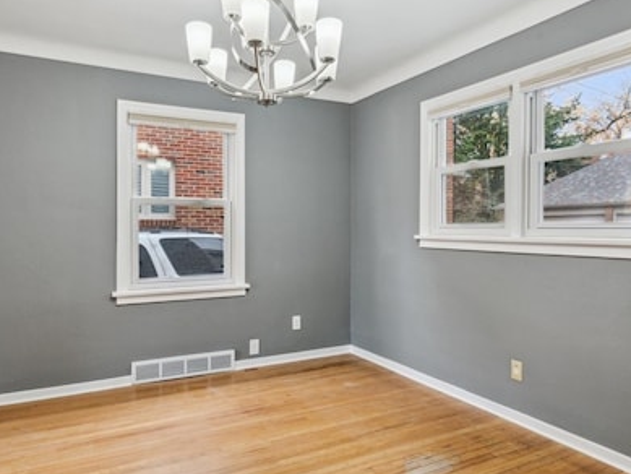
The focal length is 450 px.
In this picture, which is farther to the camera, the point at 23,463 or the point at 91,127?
the point at 91,127

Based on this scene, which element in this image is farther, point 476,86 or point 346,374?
point 346,374

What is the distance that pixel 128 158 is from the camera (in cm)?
348

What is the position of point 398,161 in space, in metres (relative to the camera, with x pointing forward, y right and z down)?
(3.90, 0.70, -0.65)

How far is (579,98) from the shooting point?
266cm

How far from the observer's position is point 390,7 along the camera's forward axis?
109 inches

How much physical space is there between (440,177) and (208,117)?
196 cm

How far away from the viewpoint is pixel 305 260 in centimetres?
426

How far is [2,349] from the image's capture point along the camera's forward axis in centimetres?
308

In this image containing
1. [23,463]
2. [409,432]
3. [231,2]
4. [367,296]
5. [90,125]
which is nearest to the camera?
[231,2]

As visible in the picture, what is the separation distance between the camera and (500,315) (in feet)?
10.00

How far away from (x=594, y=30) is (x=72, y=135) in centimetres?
343

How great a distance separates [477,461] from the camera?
8.05ft

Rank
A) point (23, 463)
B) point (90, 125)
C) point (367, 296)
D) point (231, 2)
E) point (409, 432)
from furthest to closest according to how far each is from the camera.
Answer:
point (367, 296) → point (90, 125) → point (409, 432) → point (23, 463) → point (231, 2)

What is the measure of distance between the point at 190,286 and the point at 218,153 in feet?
3.85

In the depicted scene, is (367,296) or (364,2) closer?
(364,2)

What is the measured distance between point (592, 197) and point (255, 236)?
2538 millimetres

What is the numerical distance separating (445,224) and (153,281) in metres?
2.40

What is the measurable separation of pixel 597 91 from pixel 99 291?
354cm

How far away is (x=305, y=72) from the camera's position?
3833 mm

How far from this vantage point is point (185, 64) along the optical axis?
11.8 feet

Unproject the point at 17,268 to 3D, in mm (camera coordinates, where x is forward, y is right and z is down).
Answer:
(3117, -2127, 224)

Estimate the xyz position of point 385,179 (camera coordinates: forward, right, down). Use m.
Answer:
(4.05, 0.61, -0.52)
